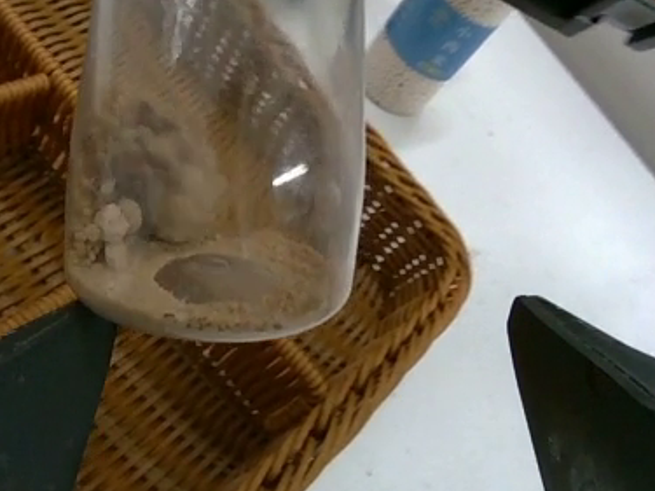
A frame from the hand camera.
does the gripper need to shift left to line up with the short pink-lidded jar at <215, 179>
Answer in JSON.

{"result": true}

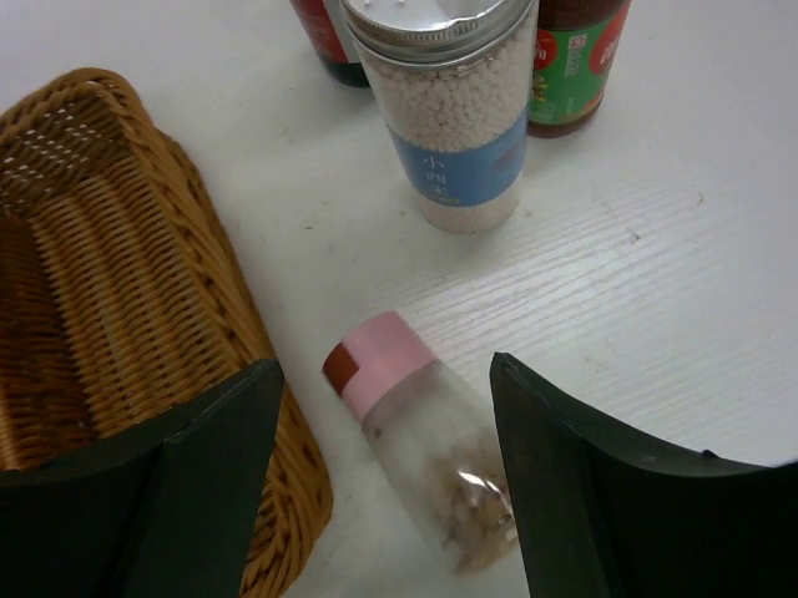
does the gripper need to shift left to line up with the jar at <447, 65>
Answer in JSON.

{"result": false}

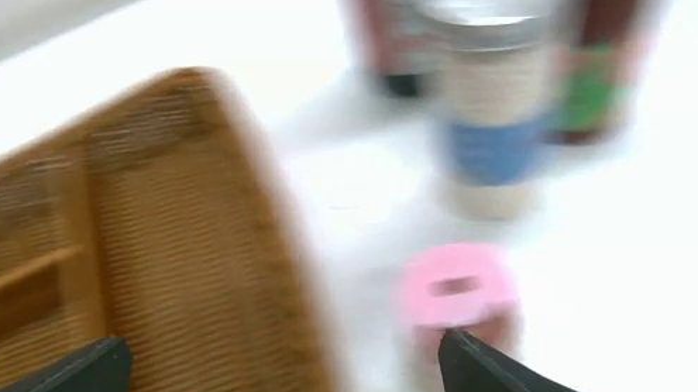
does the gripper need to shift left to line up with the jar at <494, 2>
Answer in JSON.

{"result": false}

